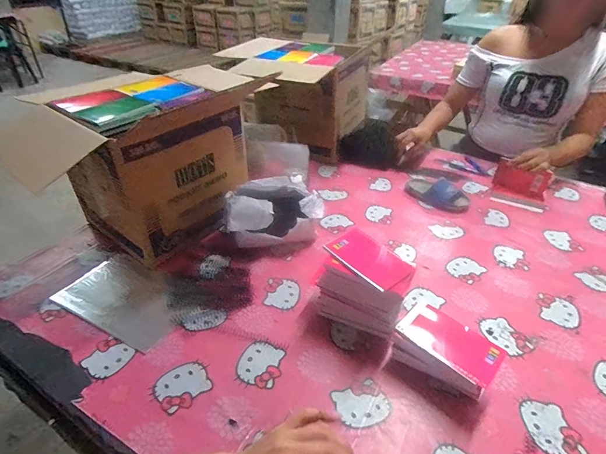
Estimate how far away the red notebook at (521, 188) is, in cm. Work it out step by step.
Opposite edges: (492, 178), (545, 191)
Real size parallel to the image plane ≈ 15.1 cm
Apparent size = √((545 - 492)² + (191 - 178)²) = 55 px
Focal length ≈ 360 px
Distance = focal length × real size / apparent size = 360 × 15.1 / 55 = 98.8 cm
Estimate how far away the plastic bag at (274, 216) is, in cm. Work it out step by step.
Opposite edges: (225, 211), (324, 211)
Real size parallel to the image plane ≈ 22.5 cm
Apparent size = 324 - 225 = 99 px
Distance = focal length × real size / apparent size = 360 × 22.5 / 99 = 81.8 cm
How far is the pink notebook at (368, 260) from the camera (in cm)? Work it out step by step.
Opposite edges: (336, 238), (401, 282)
Real size parallel to the image plane ≈ 12.8 cm
Apparent size = √((401 - 336)² + (282 - 238)²) = 78 px
Distance = focal length × real size / apparent size = 360 × 12.8 / 78 = 59.1 cm
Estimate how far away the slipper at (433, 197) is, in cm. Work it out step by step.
Opposite edges: (406, 182), (469, 206)
Real size parallel to the image plane ≈ 18.5 cm
Apparent size = √((469 - 406)² + (206 - 182)²) = 67 px
Distance = focal length × real size / apparent size = 360 × 18.5 / 67 = 99.4 cm
